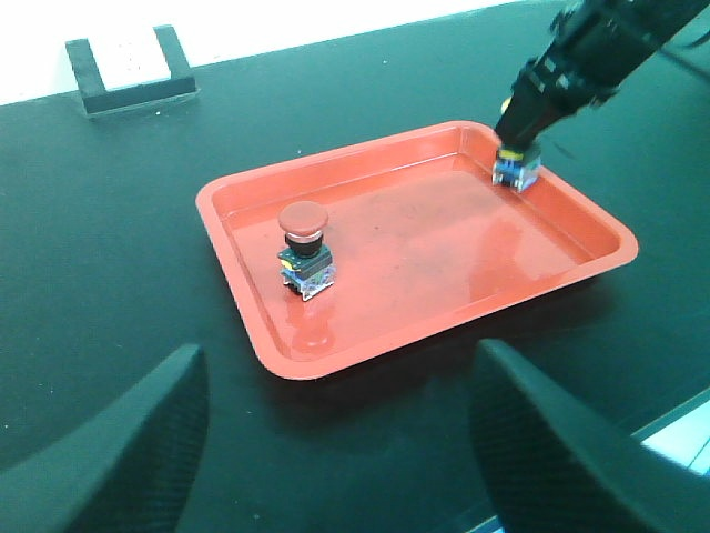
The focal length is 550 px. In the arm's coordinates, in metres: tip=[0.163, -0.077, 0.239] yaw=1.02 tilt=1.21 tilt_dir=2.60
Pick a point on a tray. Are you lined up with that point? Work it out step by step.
Tray: at (437, 249)
Where the gripper would land if lowered vertically: below the picture
Offset right in the picture ≈ 0.089 m
Offset up in the picture ≈ 0.296 m
Picture right, in the arm's axes = (cos(yaw), sin(yaw)) = (cos(1.02), sin(1.02)) = (0.523, 0.852)
Picture up, in the arm's axes = (-sin(yaw), cos(yaw)) = (-0.852, 0.523)
Move = offset right × picture right + offset up × picture up = 0.089 × (0.523, 0.852) + 0.296 × (-0.852, 0.523) = (-0.206, 0.231) m
Target = tip + move = (0.163, -0.077) + (-0.206, 0.231) = (-0.043, 0.154) m
Distance to move = √((-0.206)² + 0.231²) = 0.310 m
Lined up (within 0.02 m)? 0.310 ≥ 0.02, so no
